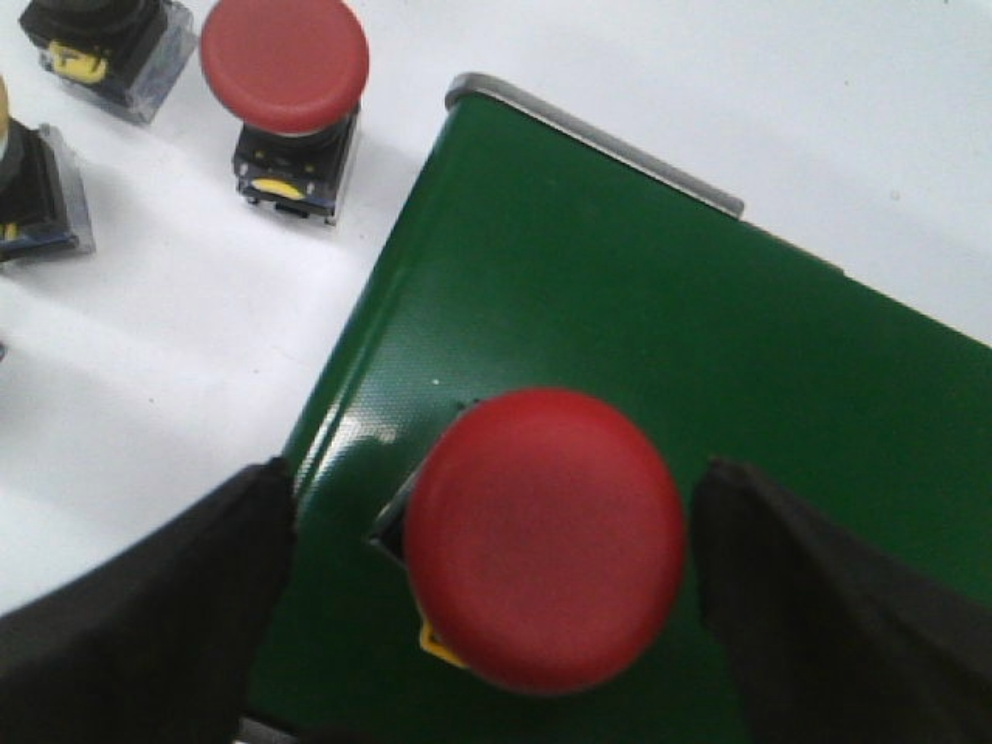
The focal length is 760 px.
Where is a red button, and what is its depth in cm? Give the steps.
Location: (546, 533)
Edge pixels: (442, 438), (648, 644)
Size in pixels = √((648 − 442)² + (644 − 438)²) = 291 px
Real size ≈ 4.0 cm
Depth = focal length × real size / size in pixels = 760 × 4.0 / 291 = 10.4 cm
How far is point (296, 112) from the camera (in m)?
0.17
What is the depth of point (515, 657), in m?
0.10
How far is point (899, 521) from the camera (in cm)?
19.1
